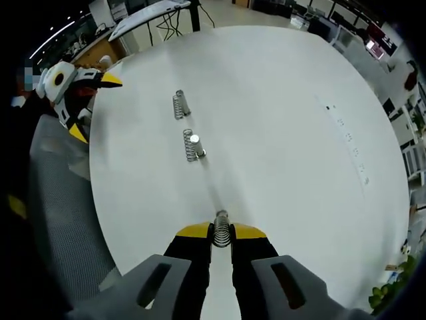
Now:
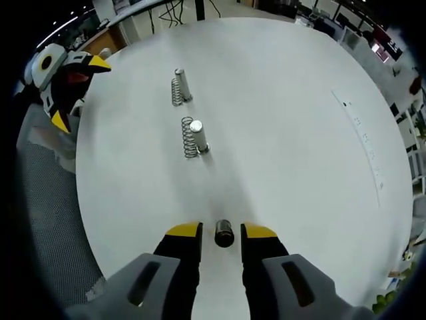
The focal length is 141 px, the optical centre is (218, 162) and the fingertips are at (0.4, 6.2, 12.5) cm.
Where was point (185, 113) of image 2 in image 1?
[185, 126]
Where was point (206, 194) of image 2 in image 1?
[205, 191]
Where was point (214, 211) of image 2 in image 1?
[212, 206]
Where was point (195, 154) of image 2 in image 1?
[194, 158]
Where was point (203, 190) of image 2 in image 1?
[202, 187]
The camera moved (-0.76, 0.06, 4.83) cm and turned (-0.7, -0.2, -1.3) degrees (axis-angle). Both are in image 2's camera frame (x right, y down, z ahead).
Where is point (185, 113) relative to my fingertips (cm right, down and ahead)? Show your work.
Match in image 1: (185, 126)
Lens distortion: small
Without the rotation = (185, 126) rotated by (0.7, 0.2, 1.3) degrees = (186, 123)
Parallax in y = 123 - 113 = 10 px
Pixels from centre = 123 - 162 = -39 px
Depth = (focal length * move down - pixels from centre * move ahead) / parallax = (141 * 0.06 - (-39) * 4.83) / 10 = (8.46 - (-188.37)) / 10 = 196.83 / 10 = 19.7 cm
Right of the camera ≈ -4.8 cm
Down from the camera ≈ -7.3 cm
Offset = (right, down, depth) - fingertips = (-4.8, -7.3, 19.7) - (0.4, 6.2, 12.5) = (-5.2, -13.5, 7.2) cm
Between the fingers? no
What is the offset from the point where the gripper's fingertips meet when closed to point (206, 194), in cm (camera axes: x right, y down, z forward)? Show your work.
Match in image 1: (205, 191)
Lens distortion: small
Without the rotation = (205, 191) rotated by (0.7, 0.2, 1.3) degrees = (205, 189)
Parallax in y = 189 - 194 = -5 px, too small to triangulate
Estimated depth ≈ 16.1 cm
Right of the camera = (x - centre x) * depth / focal length = (206 - 218) * 16.1 / 141 = -1.4 cm
Down from the camera = (y - centre y) * depth / focal length = (194 - 162) * 16.1 / 141 = 3.7 cm
Offset = (right, down, depth) - fingertips = (-1.4, 3.7, 16.1) - (0.4, 6.2, 12.5) = (-1.8, -2.5, 3.6) cm
Between the fingers? no
